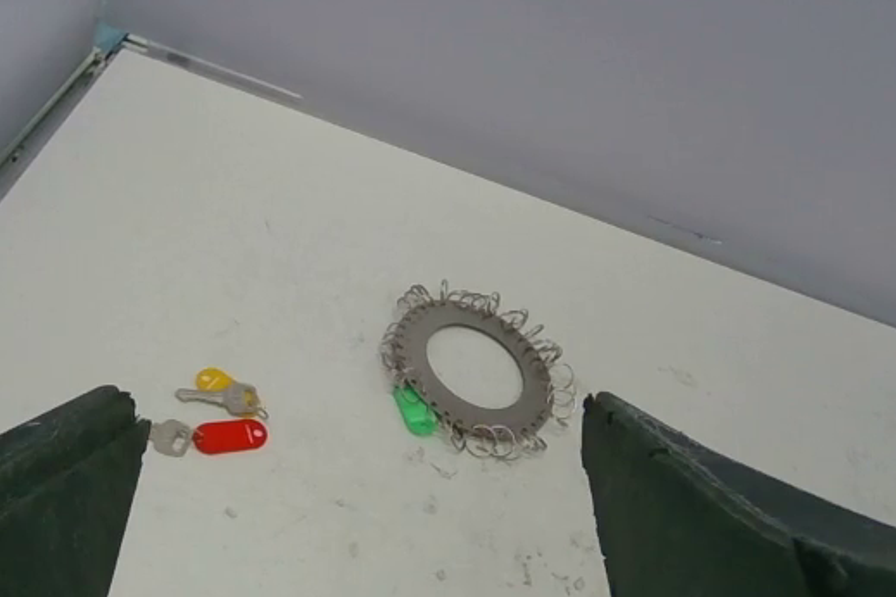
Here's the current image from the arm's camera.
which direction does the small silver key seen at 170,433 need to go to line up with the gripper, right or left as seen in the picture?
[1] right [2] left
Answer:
[1] right
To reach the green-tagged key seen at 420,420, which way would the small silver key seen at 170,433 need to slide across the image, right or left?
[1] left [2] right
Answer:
[2] right
